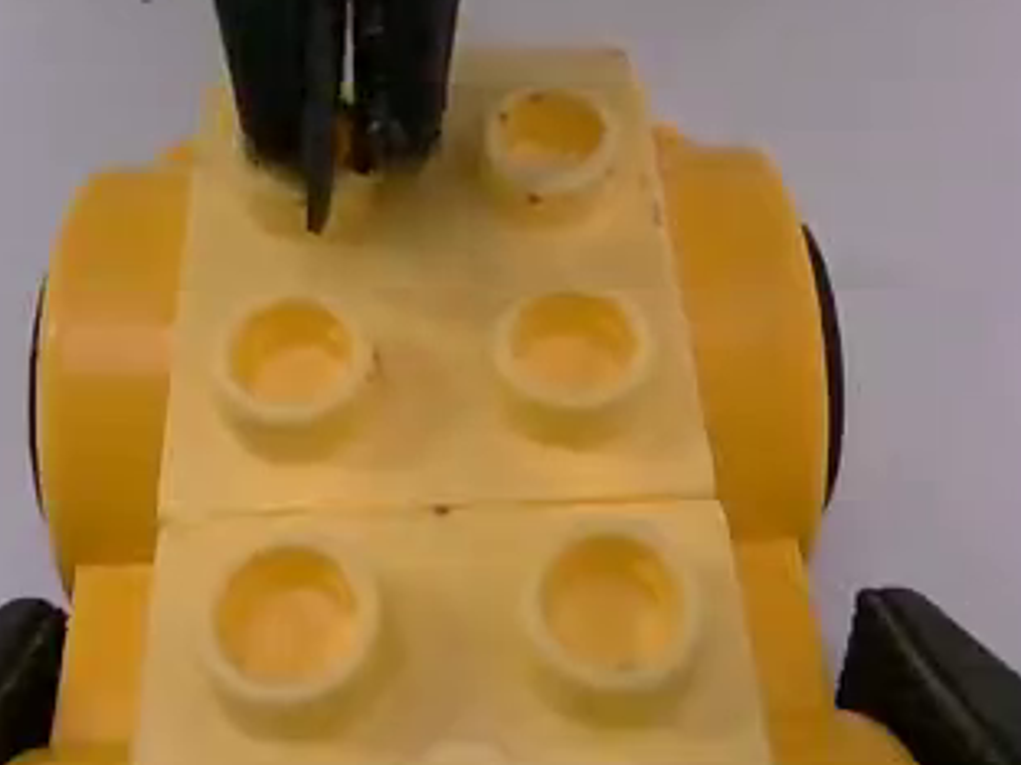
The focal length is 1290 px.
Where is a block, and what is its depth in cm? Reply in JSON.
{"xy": [449, 740], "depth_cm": 6.5}
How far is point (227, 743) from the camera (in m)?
0.065
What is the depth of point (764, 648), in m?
0.077
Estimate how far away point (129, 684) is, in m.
0.075
